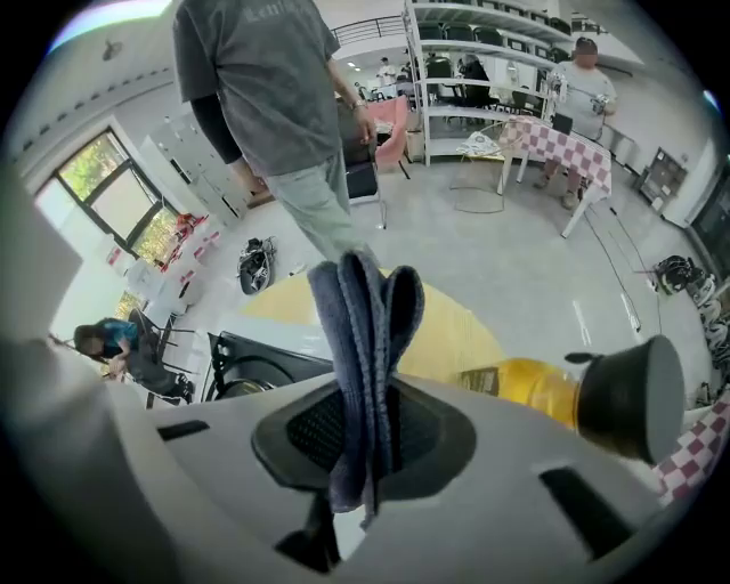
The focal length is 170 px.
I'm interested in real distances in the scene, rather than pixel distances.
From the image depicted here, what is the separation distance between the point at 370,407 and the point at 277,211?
2.549m

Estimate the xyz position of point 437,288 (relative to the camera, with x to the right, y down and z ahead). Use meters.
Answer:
(0.458, 0.007, 1.059)

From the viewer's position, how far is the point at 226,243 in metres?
2.020

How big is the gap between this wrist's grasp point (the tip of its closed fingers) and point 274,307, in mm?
274

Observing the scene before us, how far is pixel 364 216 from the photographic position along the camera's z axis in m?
1.561

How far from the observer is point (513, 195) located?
1.312 meters

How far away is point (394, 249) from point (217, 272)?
2.104m

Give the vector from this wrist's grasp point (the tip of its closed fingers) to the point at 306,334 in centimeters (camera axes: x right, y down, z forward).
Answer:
(-5.7, -0.2, 6.7)

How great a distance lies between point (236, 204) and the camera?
2.186 metres

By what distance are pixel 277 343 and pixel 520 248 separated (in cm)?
159.1

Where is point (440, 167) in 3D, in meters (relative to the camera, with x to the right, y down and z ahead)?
(0.931, -1.501, 1.795)

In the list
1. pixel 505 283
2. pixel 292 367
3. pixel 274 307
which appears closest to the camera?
pixel 292 367

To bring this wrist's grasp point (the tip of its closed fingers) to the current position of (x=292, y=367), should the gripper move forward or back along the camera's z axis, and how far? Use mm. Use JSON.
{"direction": "forward", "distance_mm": 51}

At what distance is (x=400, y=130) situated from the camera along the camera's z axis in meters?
1.422

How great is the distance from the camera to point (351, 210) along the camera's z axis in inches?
65.04

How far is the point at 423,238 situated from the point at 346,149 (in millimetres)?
936

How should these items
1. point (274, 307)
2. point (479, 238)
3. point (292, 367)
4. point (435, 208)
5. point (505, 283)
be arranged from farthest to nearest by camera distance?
point (435, 208) > point (479, 238) > point (505, 283) > point (274, 307) > point (292, 367)

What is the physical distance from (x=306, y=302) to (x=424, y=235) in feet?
3.997

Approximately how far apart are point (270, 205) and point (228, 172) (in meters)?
0.996

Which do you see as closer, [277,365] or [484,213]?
[277,365]

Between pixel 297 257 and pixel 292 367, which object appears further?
pixel 297 257

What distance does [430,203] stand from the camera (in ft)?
4.810

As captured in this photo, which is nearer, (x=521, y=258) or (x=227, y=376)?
(x=227, y=376)

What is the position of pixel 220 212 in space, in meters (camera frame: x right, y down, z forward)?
(-2.116, -1.080, 1.939)

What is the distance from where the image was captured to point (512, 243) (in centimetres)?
107.4

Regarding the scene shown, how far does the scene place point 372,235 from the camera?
4.616 ft

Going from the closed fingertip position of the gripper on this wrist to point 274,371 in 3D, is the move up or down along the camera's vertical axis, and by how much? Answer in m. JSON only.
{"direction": "down", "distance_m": 0.038}
